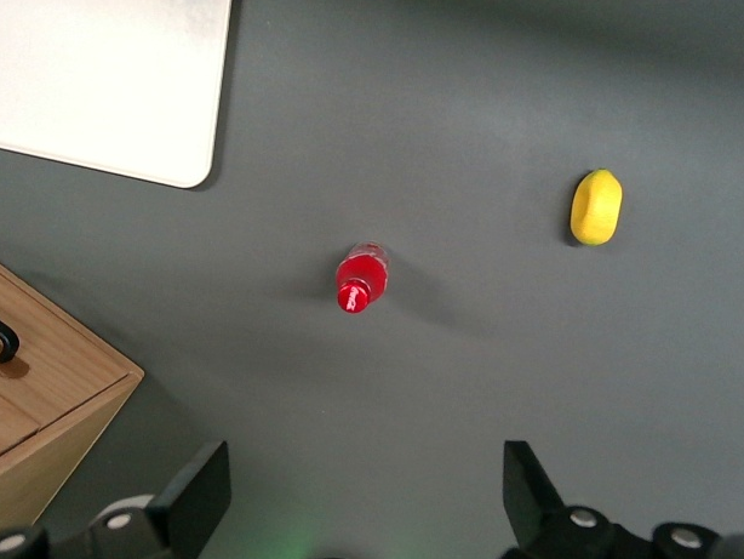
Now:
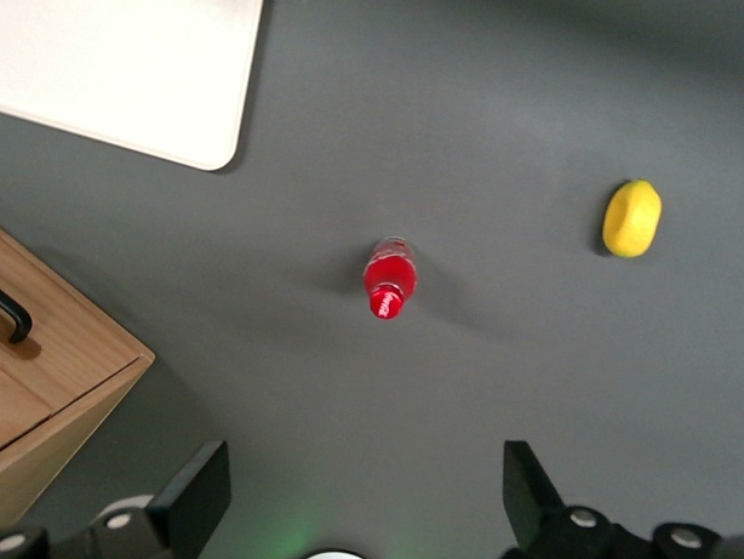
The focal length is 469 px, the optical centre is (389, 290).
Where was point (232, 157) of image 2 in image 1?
[207, 173]
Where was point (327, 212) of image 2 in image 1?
[302, 221]
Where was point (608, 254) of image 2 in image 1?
[577, 243]
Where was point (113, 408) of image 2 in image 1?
[105, 426]
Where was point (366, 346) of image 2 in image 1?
[349, 349]
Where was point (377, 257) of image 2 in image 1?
[348, 258]
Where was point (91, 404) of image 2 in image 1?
[79, 419]
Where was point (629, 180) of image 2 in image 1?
[591, 170]
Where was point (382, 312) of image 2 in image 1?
[349, 306]
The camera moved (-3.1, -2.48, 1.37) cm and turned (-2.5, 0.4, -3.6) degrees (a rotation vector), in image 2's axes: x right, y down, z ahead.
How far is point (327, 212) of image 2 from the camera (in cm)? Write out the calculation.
Same point in image 1: (302, 221)
Lens distortion: small
With the camera's turn undone = (302, 221) rotated by (2.5, -0.4, 3.6) degrees = (303, 194)
Shift in x = 303 - 327 = -24 px
Pixels from centre = 303 - 389 = -86 px
Depth = (focal length * move right - pixels from centre * move ahead) / shift = (469 * (-3.1) - (-86) * 1.37) / (-24) = (-1453.9 - (-117.82)) / (-24) = -1336.08 / (-24) = 55.7 cm
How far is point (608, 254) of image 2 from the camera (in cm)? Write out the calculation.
Same point in image 1: (577, 243)
Lens distortion: small
With the camera's turn undone = (577, 243) rotated by (2.5, -0.4, 3.6) degrees = (577, 234)
Shift in x = 577 - 608 = -31 px
Pixels from centre = 577 - 389 = 188 px
Depth = (focal length * move right - pixels from centre * move ahead) / shift = (469 * (-3.1) - 188 * 1.37) / (-31) = (-1453.9 - 257.56) / (-31) = -1711.46 / (-31) = 55.2 cm
